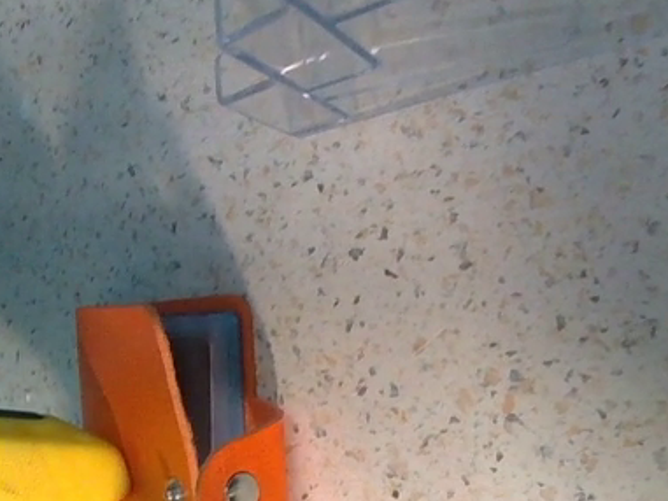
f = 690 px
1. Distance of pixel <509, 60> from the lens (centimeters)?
approx. 15.3 cm
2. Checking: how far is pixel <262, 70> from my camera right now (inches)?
approx. 8.0 in
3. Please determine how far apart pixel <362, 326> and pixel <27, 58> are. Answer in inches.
approx. 7.4 in
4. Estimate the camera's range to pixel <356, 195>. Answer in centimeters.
approx. 17.8 cm
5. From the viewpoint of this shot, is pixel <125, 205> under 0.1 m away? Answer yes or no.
no
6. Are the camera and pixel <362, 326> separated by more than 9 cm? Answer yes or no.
yes
